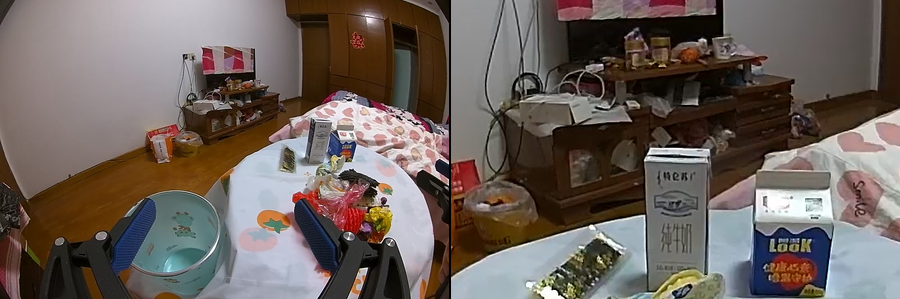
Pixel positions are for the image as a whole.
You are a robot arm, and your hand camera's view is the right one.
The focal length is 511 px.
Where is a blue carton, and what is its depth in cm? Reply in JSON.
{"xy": [791, 245], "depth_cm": 44.2}
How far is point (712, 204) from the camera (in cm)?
120.4
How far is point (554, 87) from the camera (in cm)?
228.8
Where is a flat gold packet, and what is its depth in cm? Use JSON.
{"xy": [578, 278], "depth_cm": 47.4}
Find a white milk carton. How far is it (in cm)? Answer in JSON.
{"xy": [677, 220], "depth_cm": 45.0}
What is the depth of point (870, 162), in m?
0.971
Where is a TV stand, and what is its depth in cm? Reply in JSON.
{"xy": [646, 129], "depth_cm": 214.5}
